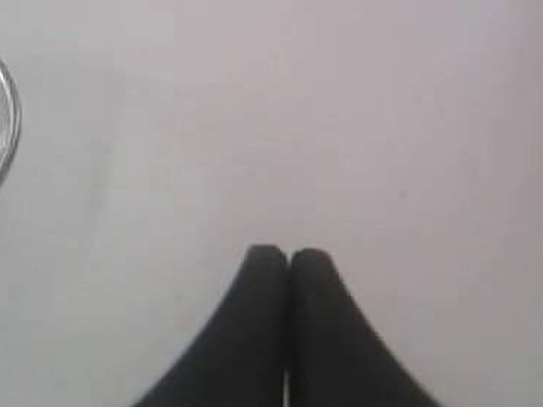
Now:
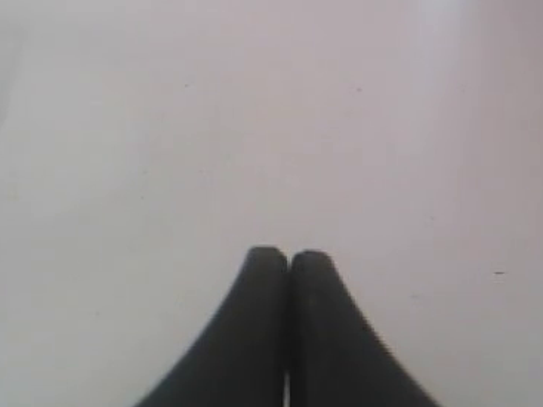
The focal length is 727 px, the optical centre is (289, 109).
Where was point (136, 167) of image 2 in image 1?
[206, 279]
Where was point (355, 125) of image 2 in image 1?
[393, 251]
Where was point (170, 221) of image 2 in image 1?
hidden
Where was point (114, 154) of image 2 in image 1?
[188, 261]
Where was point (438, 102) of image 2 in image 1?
[469, 234]
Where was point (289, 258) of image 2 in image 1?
on the gripper
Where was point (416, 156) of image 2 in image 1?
[438, 297]
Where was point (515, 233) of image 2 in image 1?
[503, 397]
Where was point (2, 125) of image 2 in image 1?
[98, 213]
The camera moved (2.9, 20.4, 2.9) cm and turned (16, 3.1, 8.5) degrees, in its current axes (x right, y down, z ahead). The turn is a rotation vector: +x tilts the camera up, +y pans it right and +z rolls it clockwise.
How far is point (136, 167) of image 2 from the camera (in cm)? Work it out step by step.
Same point in image 1: (206, 279)
Lens distortion: small
With the camera's turn undone = (206, 279) rotated by (-16, -3.1, -8.5) degrees = (199, 532)
Shift in y = 532 - 167 = 365 px
Pixels from centre = 532 - 109 = 423 px
Depth = (focal length * move down - pixels from centre * move ahead) / shift = (727 * 20.4 - 423 * 2.9) / 365 = (14830.8 - 1226.7) / 365 = 13604.1 / 365 = 37.3 cm
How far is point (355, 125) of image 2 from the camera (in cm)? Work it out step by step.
Same point in image 1: (393, 251)
Lens distortion: small
With the camera's turn undone = (393, 251) rotated by (-16, -3.1, -8.5) degrees = (399, 461)
Shift in y = 461 - 125 = 336 px
Pixels from centre = 461 - 109 = 352 px
Depth = (focal length * move down - pixels from centre * move ahead) / shift = (727 * 20.4 - 352 * 2.9) / 336 = (14830.8 - 1020.8) / 336 = 13810 / 336 = 41.1 cm
